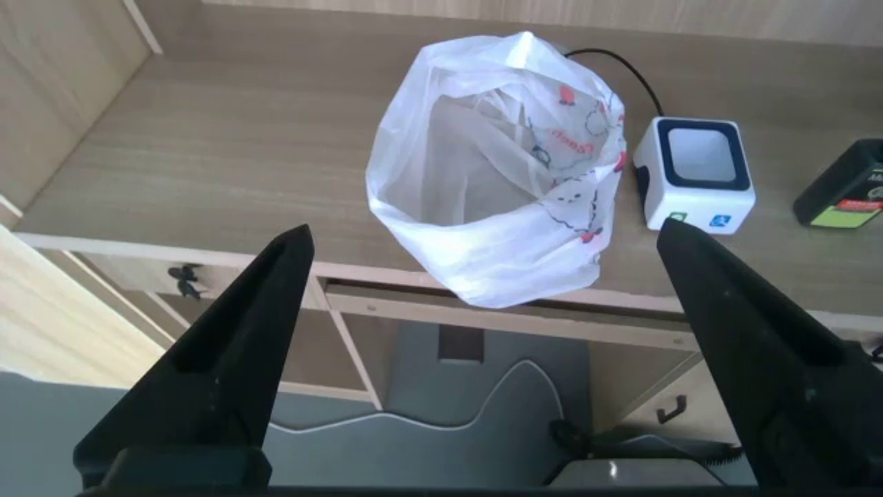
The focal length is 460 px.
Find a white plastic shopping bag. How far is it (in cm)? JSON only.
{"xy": [498, 164], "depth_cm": 53.4}
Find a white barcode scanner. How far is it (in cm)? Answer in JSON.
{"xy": [697, 171], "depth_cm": 46.9}
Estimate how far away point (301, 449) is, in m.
1.030
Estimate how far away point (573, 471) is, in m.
1.008
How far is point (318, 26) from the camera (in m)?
0.704
